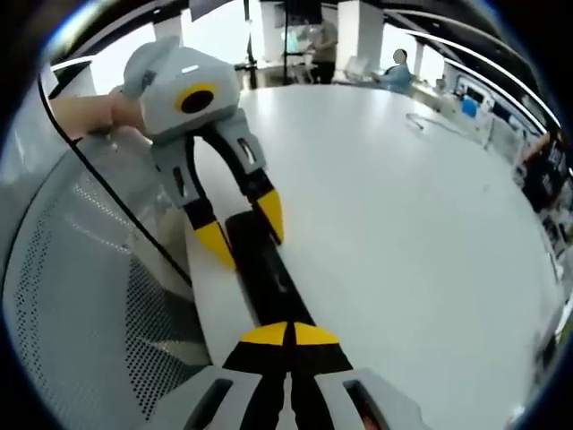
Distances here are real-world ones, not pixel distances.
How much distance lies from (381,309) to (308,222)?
0.113 meters

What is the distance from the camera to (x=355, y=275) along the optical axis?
0.161 m

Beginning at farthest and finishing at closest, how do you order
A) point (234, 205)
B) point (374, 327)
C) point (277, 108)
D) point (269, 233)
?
point (277, 108), point (234, 205), point (269, 233), point (374, 327)

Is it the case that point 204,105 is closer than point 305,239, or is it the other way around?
point 204,105

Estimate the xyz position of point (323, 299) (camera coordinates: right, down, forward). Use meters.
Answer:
(0.029, 0.058, 0.149)

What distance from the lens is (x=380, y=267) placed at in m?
0.165

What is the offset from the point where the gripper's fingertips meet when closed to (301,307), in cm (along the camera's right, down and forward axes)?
(-0.2, 0.2, 0.4)

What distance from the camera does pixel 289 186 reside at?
22.9cm

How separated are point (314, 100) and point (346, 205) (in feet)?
1.427

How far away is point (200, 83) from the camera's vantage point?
0.247 ft

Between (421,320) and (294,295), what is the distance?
0.125 metres

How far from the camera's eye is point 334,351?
0.220ft

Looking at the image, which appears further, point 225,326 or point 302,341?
point 225,326

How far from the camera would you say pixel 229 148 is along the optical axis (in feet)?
0.464

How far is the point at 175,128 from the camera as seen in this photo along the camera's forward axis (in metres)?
0.101

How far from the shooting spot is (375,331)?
0.428ft

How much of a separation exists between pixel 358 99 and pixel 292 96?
9.21 inches

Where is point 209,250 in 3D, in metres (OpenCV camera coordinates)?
(-0.079, 0.020, 0.176)

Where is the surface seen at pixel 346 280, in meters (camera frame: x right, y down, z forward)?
(0.051, 0.045, 0.159)

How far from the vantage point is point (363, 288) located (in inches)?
6.04

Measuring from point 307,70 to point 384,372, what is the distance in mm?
2383

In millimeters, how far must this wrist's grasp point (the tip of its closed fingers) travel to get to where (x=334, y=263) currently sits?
57

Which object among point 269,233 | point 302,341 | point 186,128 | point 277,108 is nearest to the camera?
point 302,341

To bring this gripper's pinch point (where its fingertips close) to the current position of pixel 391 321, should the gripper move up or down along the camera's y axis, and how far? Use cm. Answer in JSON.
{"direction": "down", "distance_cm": 2.4}

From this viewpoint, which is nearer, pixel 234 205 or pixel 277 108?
pixel 234 205

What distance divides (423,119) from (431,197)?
0.530 meters

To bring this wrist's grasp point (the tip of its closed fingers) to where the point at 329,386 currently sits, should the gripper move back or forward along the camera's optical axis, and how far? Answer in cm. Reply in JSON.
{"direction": "back", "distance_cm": 8.4}
